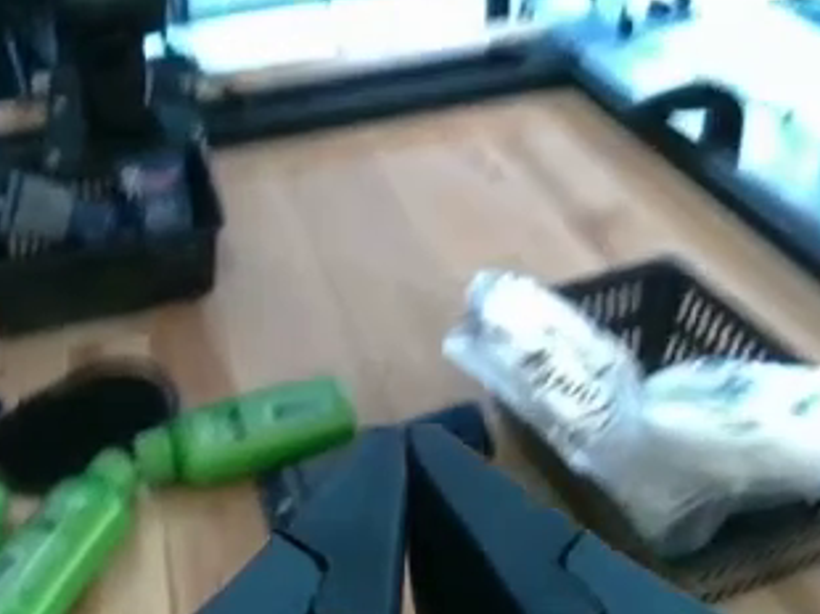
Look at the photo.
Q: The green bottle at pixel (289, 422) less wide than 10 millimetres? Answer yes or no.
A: no
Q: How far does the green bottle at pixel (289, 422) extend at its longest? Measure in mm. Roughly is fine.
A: 98 millimetres
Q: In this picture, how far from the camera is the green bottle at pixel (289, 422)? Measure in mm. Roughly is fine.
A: 382 millimetres
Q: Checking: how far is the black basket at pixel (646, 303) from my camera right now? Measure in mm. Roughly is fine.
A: 407 millimetres
